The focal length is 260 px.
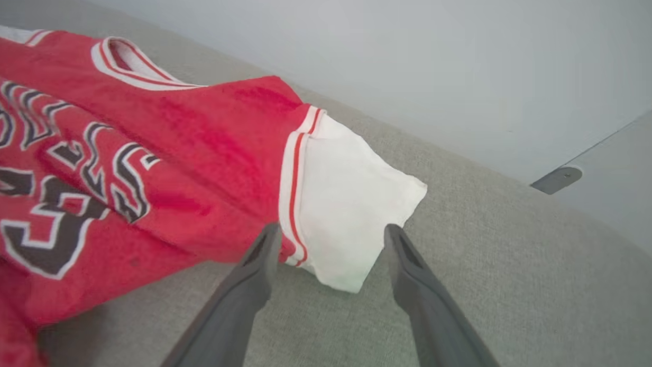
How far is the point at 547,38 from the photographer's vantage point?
0.279 m

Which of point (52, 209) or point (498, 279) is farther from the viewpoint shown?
point (498, 279)

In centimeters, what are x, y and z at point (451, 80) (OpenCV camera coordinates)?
(16.8, -13.7, 35.6)

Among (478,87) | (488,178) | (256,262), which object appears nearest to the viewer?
(256,262)

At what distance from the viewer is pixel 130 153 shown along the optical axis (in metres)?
0.163

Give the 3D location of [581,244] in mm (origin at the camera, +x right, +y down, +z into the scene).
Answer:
(242, 57, 231)

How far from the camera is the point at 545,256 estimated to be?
0.217 meters

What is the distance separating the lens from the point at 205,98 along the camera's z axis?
21.0 centimetres

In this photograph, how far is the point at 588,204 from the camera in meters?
0.440

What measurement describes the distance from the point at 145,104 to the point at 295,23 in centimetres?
26.1

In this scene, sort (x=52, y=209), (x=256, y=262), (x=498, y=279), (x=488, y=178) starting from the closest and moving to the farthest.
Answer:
(x=256, y=262)
(x=52, y=209)
(x=498, y=279)
(x=488, y=178)

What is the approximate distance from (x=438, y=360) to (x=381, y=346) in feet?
0.408

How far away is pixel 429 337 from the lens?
0.064 metres

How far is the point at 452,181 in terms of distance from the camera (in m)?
0.248

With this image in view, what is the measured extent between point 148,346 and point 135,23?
1.169ft

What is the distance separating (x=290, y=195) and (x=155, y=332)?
0.388 ft

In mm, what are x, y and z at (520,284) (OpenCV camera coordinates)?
(157, 81, 199)

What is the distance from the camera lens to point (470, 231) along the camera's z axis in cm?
21.9

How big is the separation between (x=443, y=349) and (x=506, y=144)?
430 mm

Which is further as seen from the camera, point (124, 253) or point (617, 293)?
point (617, 293)

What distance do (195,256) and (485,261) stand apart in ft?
0.711

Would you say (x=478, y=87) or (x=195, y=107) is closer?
(x=195, y=107)

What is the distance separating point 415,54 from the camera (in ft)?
1.149
